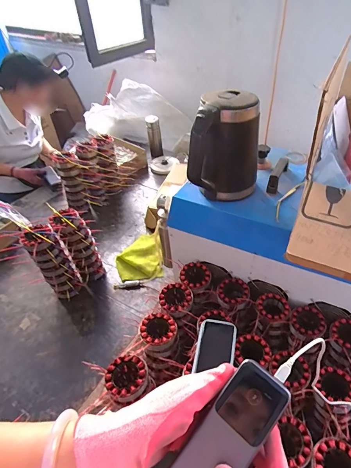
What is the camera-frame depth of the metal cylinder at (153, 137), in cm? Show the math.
Edge pixels: (151, 115), (158, 157)
True span across the view: about 23.4 cm
Span in pixels = sqrt((158 - 151)^2 + (157 - 115)^2) = 43 px
Focal length: about 300 px
Distance from the camera = focal length * true span / span in pixels = 300 * 23.4 / 43 = 163.3 cm
